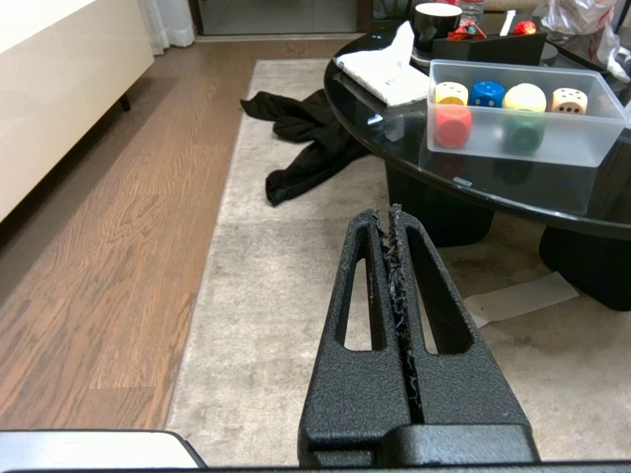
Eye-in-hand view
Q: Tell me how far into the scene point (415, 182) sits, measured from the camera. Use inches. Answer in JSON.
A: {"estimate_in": 35.9}
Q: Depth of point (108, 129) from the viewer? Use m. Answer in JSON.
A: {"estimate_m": 1.580}
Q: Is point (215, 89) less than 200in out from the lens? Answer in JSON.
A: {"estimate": true}
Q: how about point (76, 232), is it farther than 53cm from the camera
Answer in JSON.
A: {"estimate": true}
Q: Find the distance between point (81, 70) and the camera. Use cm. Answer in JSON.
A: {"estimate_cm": 131.8}
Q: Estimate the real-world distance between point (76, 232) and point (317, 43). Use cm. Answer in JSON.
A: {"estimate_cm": 155.9}
